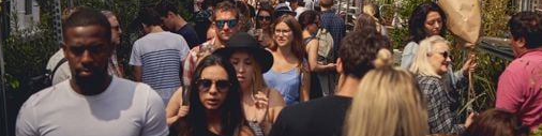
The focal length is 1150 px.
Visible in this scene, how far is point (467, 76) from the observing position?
31.0 ft

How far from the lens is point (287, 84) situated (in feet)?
26.2

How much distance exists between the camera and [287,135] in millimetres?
4940

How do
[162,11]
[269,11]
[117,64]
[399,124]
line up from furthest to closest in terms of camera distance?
1. [269,11]
2. [162,11]
3. [117,64]
4. [399,124]

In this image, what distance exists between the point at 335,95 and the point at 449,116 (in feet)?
5.57

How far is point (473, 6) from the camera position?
9338 mm

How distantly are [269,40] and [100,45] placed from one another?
4.27 meters

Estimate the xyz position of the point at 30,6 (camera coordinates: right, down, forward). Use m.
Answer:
(-2.71, -0.69, 12.95)

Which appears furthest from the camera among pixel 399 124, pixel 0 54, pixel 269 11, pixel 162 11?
pixel 269 11

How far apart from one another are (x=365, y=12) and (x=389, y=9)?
7.40m

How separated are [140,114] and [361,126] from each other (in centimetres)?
94

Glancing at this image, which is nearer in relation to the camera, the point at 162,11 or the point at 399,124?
the point at 399,124

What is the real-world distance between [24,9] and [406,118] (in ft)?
28.7

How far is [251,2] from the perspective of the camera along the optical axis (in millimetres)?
30908

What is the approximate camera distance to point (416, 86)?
458 cm

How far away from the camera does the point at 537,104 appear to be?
20.9 ft

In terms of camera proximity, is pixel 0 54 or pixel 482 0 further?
pixel 482 0

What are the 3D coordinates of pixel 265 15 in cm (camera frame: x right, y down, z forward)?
(-6, -53, 1160)

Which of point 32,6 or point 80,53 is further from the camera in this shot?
point 32,6

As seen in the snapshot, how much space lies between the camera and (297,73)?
8.15 metres

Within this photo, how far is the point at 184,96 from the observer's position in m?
6.14

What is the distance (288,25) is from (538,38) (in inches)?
93.9

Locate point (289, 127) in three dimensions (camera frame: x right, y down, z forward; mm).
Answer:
(81, 258, 4932)
